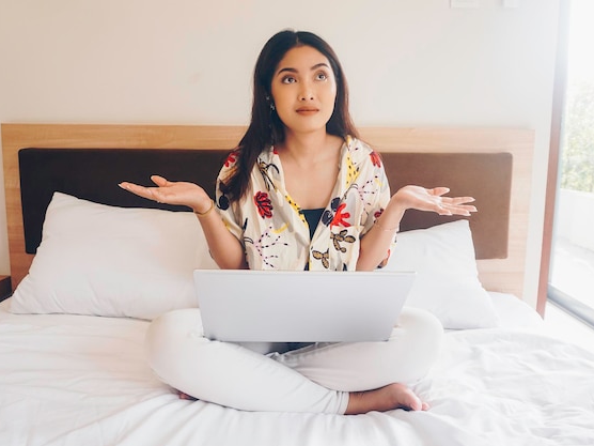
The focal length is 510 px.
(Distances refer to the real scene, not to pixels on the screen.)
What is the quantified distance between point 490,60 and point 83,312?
5.77ft

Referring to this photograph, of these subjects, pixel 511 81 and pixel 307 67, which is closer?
pixel 307 67

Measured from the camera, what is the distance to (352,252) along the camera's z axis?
4.47ft

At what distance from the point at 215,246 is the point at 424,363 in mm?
589

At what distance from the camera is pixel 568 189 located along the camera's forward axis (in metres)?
3.13

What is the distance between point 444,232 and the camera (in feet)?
6.07

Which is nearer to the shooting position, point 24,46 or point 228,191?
point 228,191

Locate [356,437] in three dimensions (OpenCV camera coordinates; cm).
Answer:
(11, 38, 92)

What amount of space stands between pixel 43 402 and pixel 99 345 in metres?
0.33

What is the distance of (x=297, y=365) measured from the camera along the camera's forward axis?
1.19m

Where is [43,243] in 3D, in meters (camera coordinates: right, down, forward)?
(-0.86, 0.07, 1.77)

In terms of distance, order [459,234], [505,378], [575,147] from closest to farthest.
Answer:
[505,378], [459,234], [575,147]

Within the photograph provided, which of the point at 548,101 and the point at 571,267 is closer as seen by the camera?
the point at 548,101

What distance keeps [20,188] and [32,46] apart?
54cm

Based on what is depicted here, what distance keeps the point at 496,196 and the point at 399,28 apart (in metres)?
0.75

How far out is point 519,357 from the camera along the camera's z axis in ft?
4.17

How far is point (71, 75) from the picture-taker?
1988 millimetres

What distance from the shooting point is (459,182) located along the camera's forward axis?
1960 millimetres

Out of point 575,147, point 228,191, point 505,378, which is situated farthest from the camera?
point 575,147

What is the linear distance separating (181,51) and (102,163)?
519 millimetres

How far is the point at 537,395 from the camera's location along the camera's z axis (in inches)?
42.6

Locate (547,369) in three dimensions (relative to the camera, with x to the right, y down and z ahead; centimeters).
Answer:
(59, 35, 121)

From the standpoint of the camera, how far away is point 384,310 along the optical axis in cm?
102
